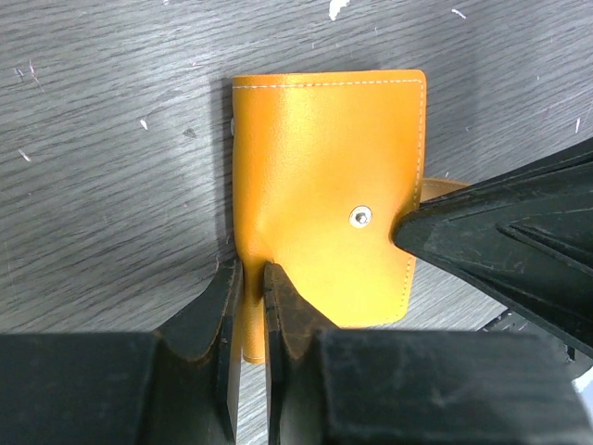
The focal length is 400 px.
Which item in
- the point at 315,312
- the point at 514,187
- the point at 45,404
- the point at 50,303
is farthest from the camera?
the point at 514,187

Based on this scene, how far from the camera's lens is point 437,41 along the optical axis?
178mm

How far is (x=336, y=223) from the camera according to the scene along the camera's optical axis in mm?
150

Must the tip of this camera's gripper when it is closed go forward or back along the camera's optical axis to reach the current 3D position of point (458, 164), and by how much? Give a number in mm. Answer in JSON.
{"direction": "forward", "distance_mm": 56}

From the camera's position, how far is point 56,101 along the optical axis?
4.19 inches

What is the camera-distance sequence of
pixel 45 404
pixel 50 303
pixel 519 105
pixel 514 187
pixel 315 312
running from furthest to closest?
pixel 519 105 → pixel 514 187 → pixel 50 303 → pixel 315 312 → pixel 45 404

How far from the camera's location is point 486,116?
20.7 centimetres

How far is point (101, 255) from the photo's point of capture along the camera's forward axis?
0.123 meters

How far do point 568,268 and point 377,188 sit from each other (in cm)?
6.6

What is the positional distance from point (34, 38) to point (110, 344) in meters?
0.106

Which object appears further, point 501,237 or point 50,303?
point 501,237

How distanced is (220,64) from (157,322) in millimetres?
92

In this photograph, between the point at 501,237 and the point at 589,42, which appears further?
the point at 589,42

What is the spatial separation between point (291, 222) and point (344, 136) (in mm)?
34

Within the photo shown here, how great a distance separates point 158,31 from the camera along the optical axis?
117 mm

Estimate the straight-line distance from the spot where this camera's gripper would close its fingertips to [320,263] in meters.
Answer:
0.027

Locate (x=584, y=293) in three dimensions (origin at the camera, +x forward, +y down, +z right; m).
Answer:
(0.139, 0.023, 0.093)

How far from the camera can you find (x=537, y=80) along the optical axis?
22.2cm

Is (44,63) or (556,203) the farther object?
(556,203)

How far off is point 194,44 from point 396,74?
2.70 inches

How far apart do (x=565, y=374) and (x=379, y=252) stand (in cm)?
12.8

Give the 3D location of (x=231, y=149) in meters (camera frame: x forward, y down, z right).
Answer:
(0.138, -0.025, -0.023)

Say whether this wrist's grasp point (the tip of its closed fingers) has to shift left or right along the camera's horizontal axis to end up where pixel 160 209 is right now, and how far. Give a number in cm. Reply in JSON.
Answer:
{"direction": "left", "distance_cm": 2.8}

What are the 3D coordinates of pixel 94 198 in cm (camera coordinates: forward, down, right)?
(11.8, -0.7, -6.3)

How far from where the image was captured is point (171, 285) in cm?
13.9

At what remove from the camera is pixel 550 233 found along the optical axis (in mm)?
137

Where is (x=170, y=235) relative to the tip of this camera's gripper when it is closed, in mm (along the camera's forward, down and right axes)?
(-14, -14, -26)
